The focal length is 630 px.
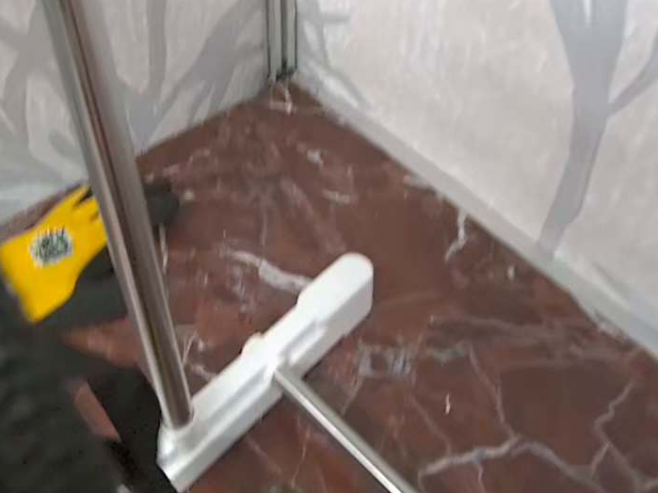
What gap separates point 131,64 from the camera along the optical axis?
0.674 metres

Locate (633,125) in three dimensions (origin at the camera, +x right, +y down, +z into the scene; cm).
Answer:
(23.3, -9.0, 50.6)

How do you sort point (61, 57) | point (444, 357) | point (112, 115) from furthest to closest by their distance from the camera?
point (444, 357)
point (112, 115)
point (61, 57)

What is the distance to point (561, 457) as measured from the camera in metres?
0.492

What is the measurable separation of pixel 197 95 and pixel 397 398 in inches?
17.17

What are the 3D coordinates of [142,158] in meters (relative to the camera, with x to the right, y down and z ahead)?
(-0.205, -0.091, 0.668)

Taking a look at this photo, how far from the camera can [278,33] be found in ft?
2.490

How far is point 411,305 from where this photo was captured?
22.32 inches

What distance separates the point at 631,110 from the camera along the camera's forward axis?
501mm

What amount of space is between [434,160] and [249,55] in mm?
272

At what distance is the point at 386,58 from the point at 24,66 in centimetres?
37.6

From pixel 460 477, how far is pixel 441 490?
1.7 centimetres

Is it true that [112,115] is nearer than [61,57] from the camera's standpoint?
No

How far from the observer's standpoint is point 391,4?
63.1 cm

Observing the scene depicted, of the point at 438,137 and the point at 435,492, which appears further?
the point at 438,137

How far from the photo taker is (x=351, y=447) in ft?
1.478

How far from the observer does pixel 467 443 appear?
49.5cm

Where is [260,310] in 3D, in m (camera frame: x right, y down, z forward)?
(-0.062, 0.049, 0.556)

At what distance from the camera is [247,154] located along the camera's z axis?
677 mm

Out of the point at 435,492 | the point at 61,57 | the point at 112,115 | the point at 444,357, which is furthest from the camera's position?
the point at 444,357

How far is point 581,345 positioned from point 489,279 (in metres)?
0.087

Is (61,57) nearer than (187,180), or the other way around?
(61,57)

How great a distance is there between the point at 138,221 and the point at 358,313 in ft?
0.902
